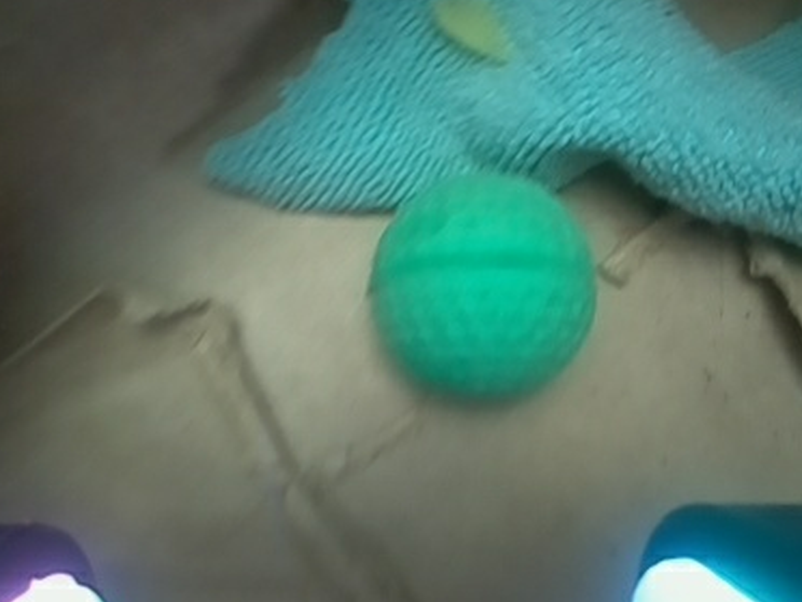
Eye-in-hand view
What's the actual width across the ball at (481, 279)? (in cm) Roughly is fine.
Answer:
That'd be about 4 cm.
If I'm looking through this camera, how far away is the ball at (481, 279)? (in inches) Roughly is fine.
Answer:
About 5 in from the camera.
